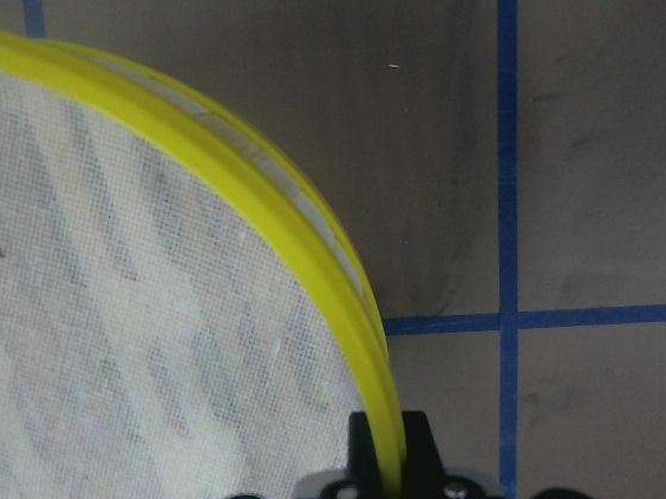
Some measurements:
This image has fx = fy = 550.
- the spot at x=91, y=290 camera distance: 0.170 metres
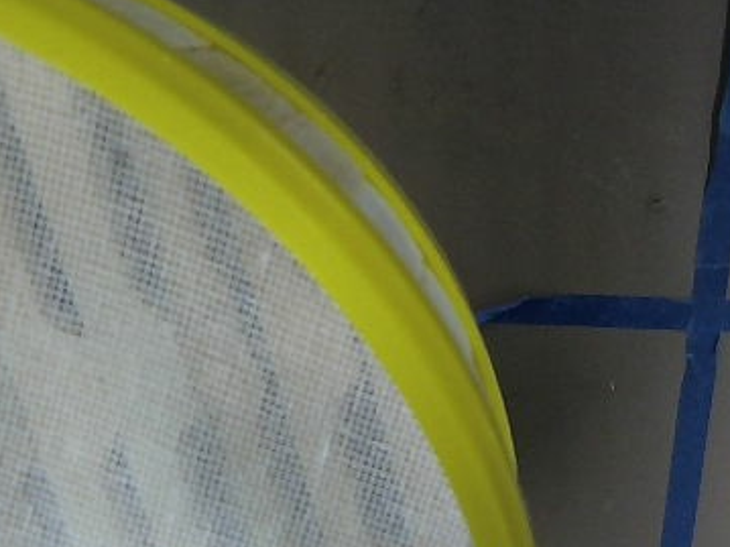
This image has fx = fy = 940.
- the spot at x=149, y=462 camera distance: 0.194 metres
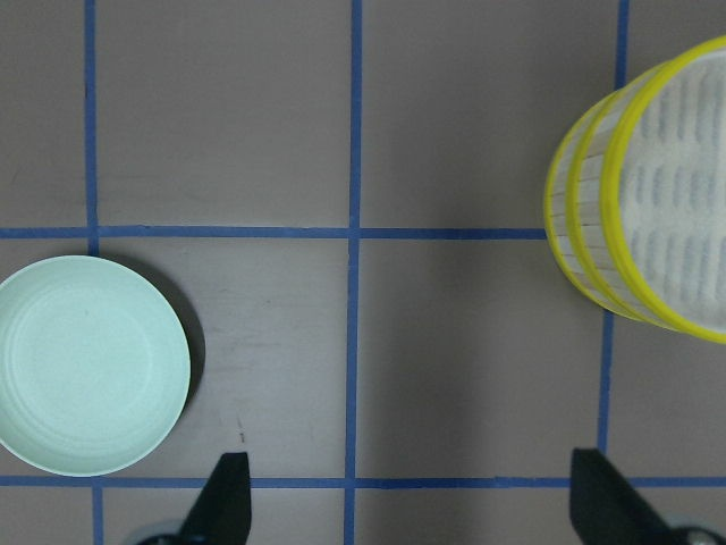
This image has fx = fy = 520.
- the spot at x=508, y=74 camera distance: 0.481 metres
